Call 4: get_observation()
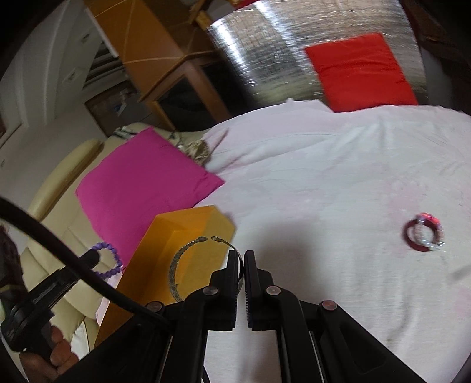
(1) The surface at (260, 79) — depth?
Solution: 76.7 cm
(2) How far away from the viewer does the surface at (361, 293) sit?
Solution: 14.7 cm
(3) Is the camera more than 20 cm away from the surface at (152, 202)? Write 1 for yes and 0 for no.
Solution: 1
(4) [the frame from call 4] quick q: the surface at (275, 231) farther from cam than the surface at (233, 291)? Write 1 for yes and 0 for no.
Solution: 1
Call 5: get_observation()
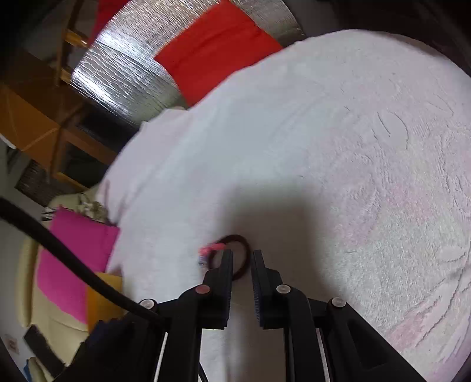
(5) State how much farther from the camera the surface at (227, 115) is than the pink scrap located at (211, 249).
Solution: 12.5 cm
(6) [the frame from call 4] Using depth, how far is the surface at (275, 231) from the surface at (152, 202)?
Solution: 32.5 cm
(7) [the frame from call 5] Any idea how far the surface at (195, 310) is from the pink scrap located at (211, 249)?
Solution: 12.3 cm
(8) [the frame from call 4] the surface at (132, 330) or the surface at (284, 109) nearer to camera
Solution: The surface at (132, 330)
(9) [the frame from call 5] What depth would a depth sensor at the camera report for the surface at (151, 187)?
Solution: 40.1 cm
